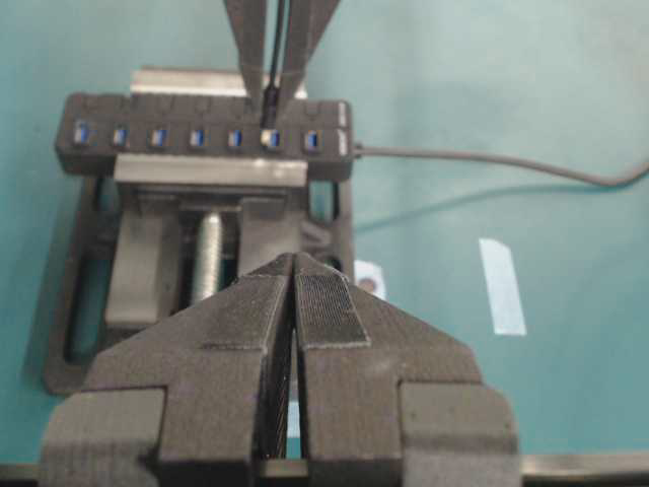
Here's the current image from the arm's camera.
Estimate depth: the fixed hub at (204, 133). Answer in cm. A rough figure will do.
35 centimetres, roughly.
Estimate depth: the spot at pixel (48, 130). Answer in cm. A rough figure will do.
41 centimetres, roughly.
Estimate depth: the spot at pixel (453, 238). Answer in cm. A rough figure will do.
39 centimetres, roughly.
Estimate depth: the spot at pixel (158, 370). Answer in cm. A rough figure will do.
8 centimetres, roughly.
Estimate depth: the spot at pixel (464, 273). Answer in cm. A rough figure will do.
38 centimetres, roughly.
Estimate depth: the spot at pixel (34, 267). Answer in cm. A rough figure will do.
36 centimetres, roughly.
